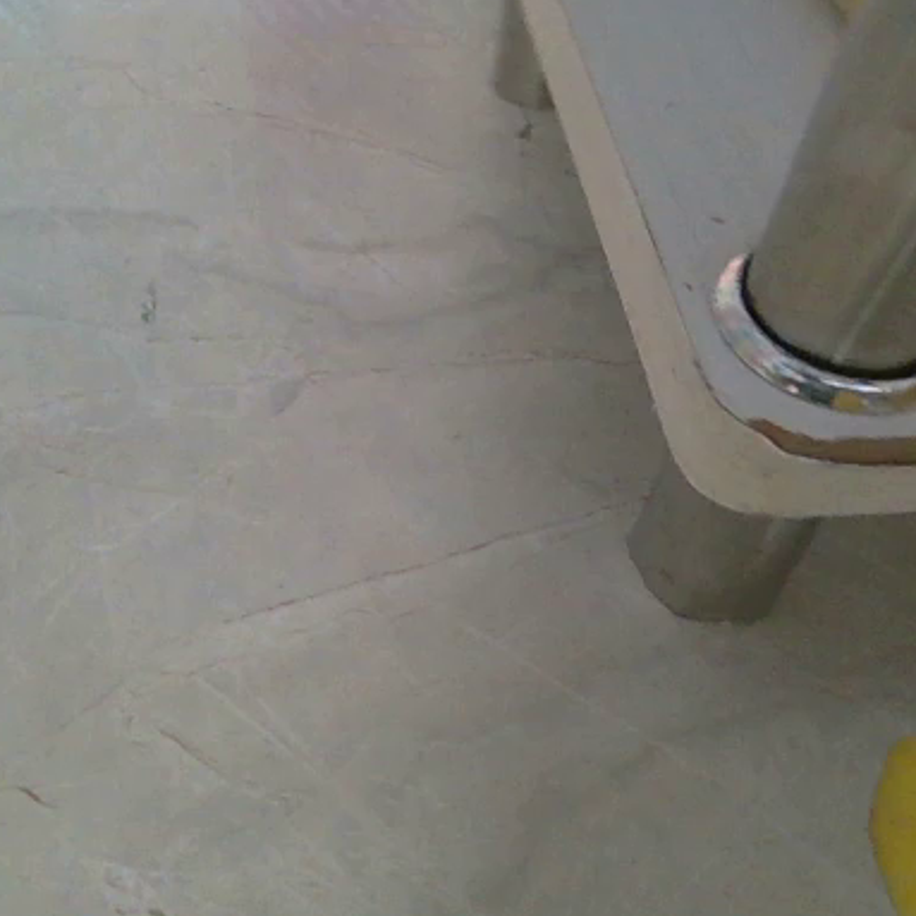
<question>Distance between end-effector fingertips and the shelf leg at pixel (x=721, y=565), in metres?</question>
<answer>0.079 m</answer>
